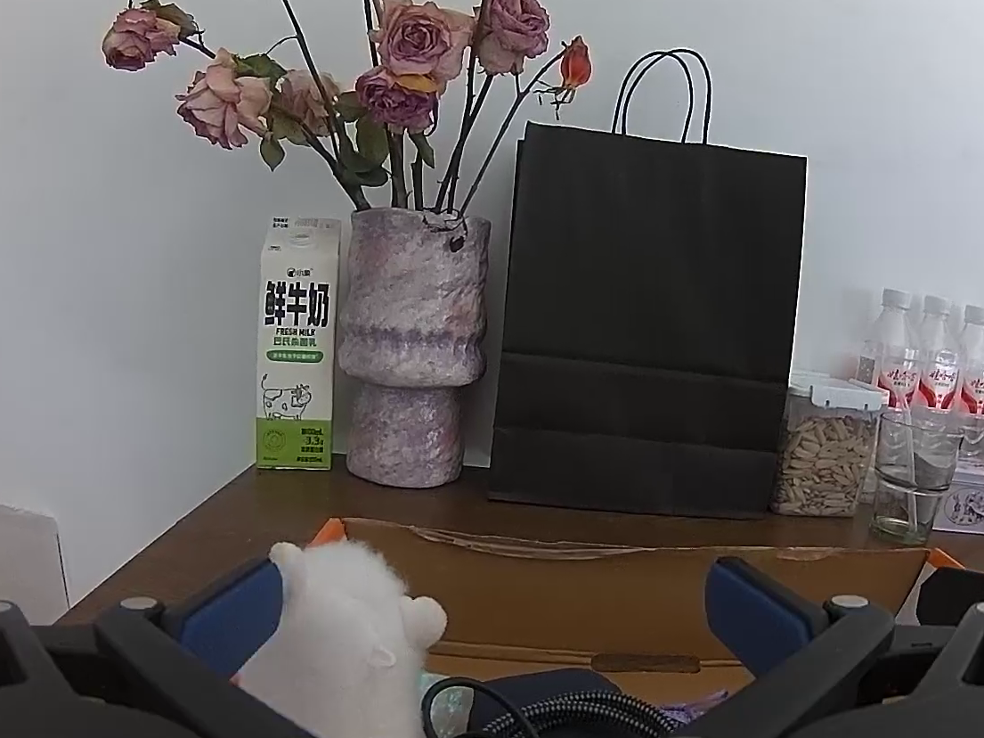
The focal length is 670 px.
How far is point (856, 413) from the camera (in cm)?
55.2
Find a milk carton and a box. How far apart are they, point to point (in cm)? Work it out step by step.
Milk carton: pixel (300, 250), depth ≈ 57.2 cm
Box: pixel (972, 508), depth ≈ 53.2 cm
Difference in the image plane ≈ 69.5 cm
Depth difference = 57.2 − 53.2 = 4.0 cm
Straight-line distance = √(difference in the image plane² + depth difference²) = √(69.5² + 4.0²) = 69.6 cm
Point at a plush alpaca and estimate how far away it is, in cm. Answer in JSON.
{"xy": [339, 665], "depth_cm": 15.7}
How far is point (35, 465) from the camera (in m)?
0.730
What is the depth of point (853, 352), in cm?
64.9
